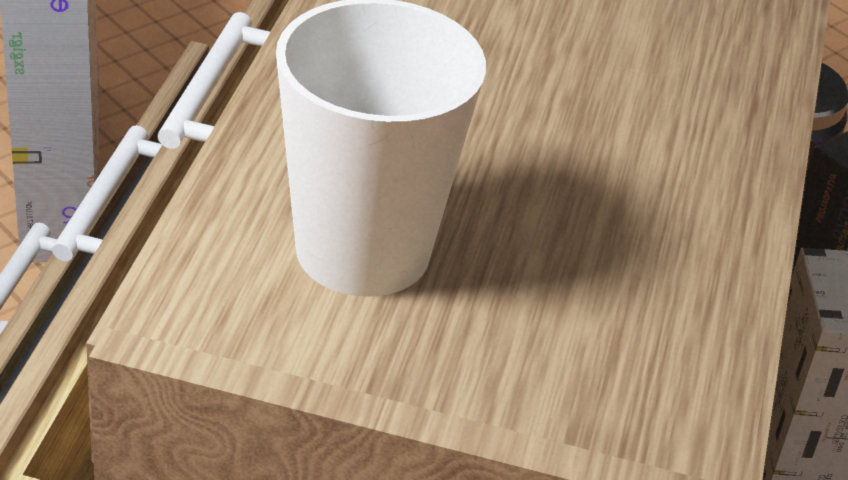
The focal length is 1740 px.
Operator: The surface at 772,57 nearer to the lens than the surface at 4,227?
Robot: yes
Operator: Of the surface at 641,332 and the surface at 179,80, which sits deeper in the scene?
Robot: surface at 179,80
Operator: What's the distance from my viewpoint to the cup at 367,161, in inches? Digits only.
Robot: 23.7
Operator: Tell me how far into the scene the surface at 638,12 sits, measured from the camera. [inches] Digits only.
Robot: 32.4
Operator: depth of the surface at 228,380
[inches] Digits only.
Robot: 24.3
